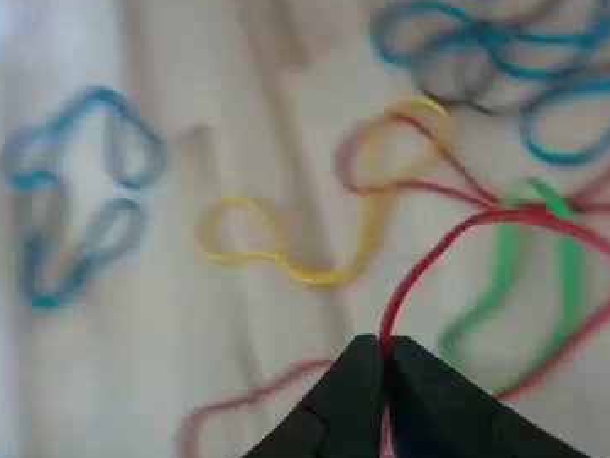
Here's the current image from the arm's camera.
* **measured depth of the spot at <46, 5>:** 359 mm
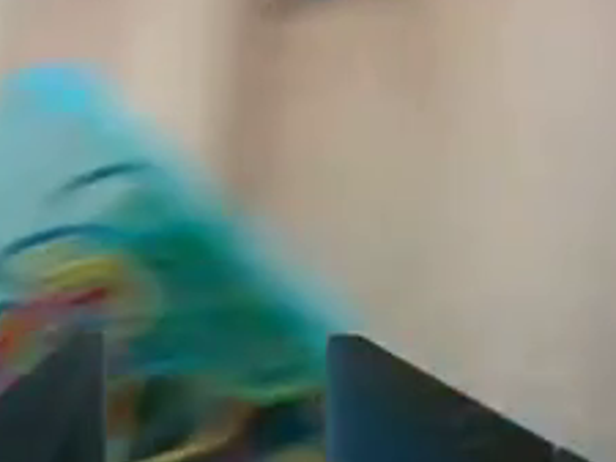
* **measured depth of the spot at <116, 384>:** 238 mm
